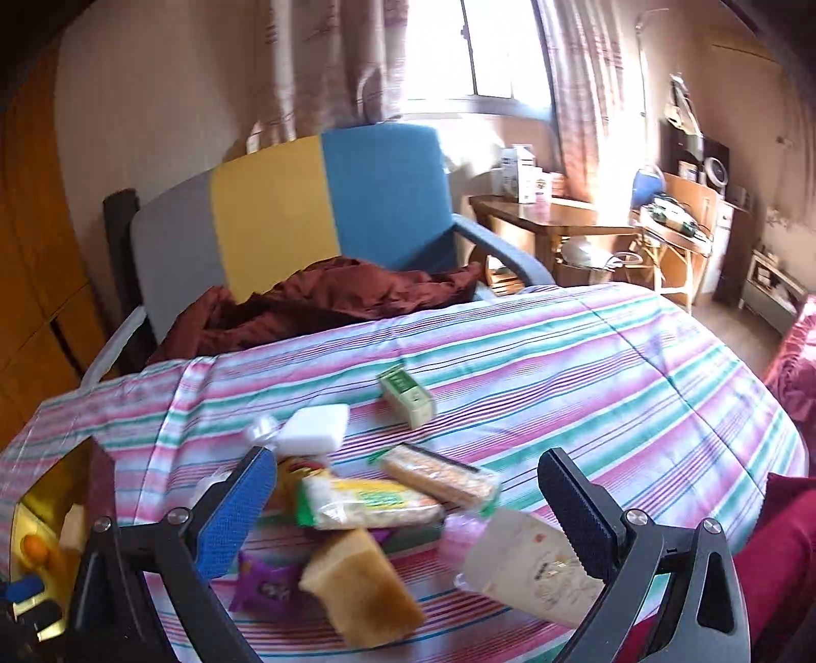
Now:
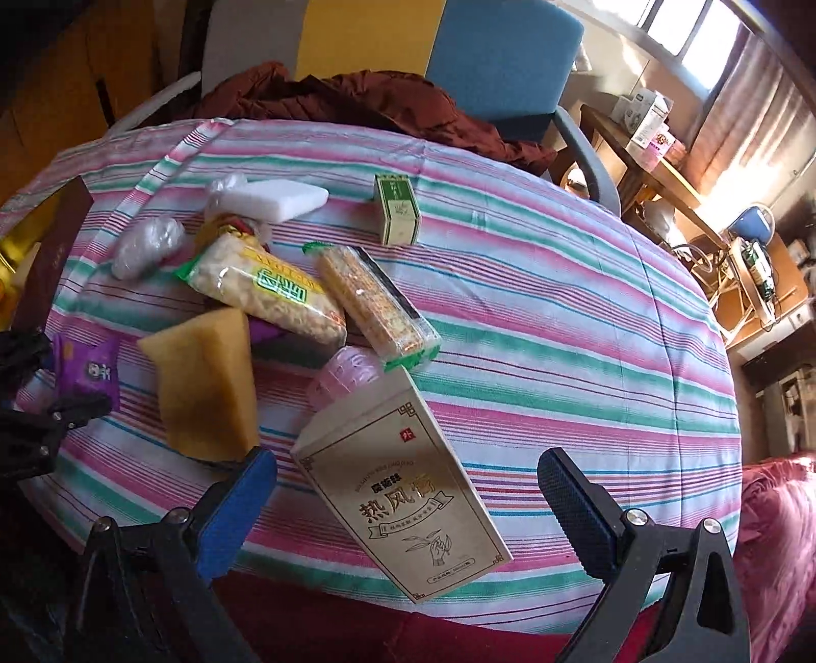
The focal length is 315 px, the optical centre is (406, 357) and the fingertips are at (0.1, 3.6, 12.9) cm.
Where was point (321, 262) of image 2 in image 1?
[388, 467]
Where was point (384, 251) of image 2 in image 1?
[418, 433]
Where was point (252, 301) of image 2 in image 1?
[367, 519]
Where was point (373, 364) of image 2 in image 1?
[473, 517]
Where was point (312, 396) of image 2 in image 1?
[441, 560]
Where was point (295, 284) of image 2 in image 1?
[387, 492]
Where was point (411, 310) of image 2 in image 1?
[471, 468]
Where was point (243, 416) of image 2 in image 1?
[409, 598]
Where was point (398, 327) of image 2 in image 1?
[474, 484]
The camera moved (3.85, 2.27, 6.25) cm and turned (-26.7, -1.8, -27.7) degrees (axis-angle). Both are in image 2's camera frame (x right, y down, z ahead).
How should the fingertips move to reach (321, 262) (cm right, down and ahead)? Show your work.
Match in image 1: (388, 467)
Lens distortion: small
With the camera's turn undone = (388, 467) rotated by (26.7, 1.8, 27.7) degrees = (386, 304)
Disparity in x = 386 - 321 = 65 px
Pixels from centre = 386 - 406 = -20 px
Depth = (focal length · move right - pixels from centre · move ahead) / disparity = (315 · 3.85 - (-20) · 6.25) / 65 = (1212.75 - (-125)) / 65 = 1337.75 / 65 = 20.6 cm
Right of the camera ≈ -5.9 cm
Down from the camera ≈ -6.6 cm
From the fingertips = (right, down, depth) - fingertips = (-5.9, -6.6, 20.6) - (0.1, 3.6, 12.9) = (-6.0, -10.2, 7.7) cm
Between the fingers? no
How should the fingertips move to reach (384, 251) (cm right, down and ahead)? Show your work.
Match in image 1: (418, 433)
Lens distortion: small
With the camera's turn undone = (418, 433) rotated by (26.7, 1.8, 27.7) degrees = (426, 289)
Disparity in x = 426 - 384 = 42 px
Pixels from centre = 426 - 406 = 20 px
Depth = (focal length · move right - pixels from centre · move ahead) / disparity = (315 · 3.85 - 20 · 6.25) / 42 = (1212.75 - 125) / 42 = 1087.75 / 42 = 25.9 cm
Right of the camera ≈ -1.8 cm
Down from the camera ≈ -9.2 cm
From the fingertips = (right, down, depth) - fingertips = (-1.8, -9.2, 25.9) - (0.1, 3.6, 12.9) = (-1.9, -12.8, 13.0) cm
Between the fingers? no
